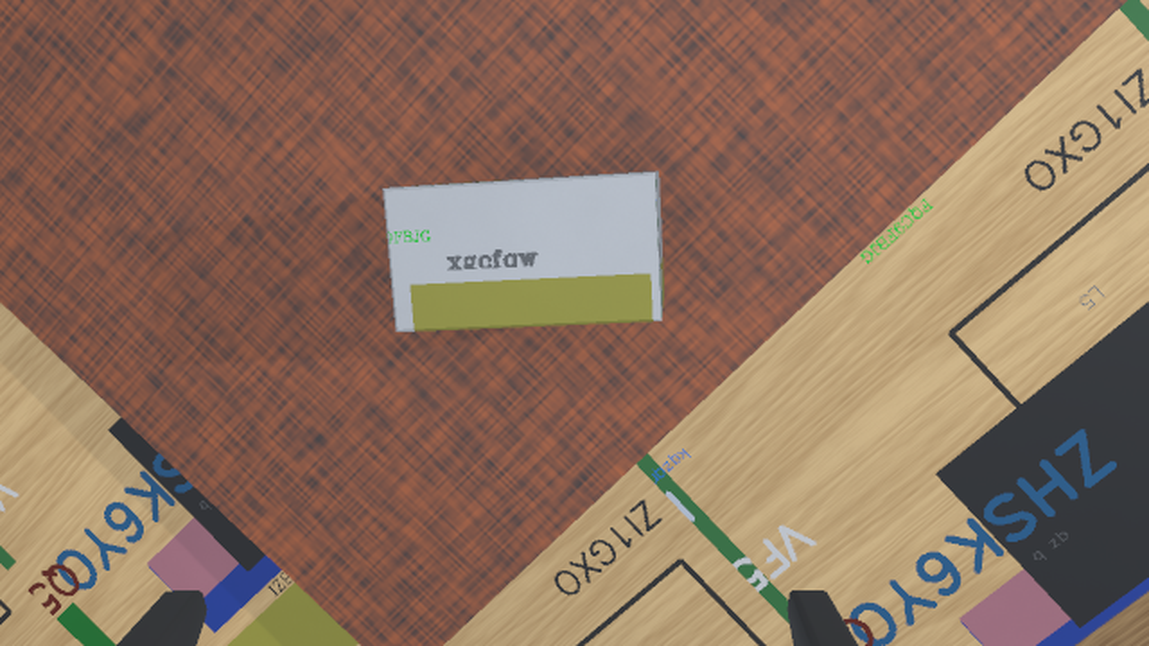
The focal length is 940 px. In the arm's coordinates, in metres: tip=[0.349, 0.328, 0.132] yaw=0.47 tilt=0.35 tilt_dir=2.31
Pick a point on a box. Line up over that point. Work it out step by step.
Box: at (526, 252)
Where the gripper would land: (601, 348)
Offset right in the image ≈ -0.016 m
Offset up in the image ≈ 0.039 m
Image right, in the arm's axes = (cos(yaw), sin(yaw)) = (cos(0.47), sin(0.47)) = (0.892, 0.453)
Image up, in the arm's axes = (-sin(yaw), cos(yaw)) = (-0.453, 0.892)
Move = offset right · image right + offset up · image up = -0.016 · (0.892, 0.453) + 0.039 · (-0.453, 0.892) = (-0.032, 0.028) m
Goal = tip + move = (0.349, 0.328) + (-0.032, 0.028) = (0.317, 0.356) m
Length of the move = √((-0.032)² + 0.028²) = 0.043 m
Lined up to begin with (within 0.02 m)? 0.043 ≥ 0.02, so no
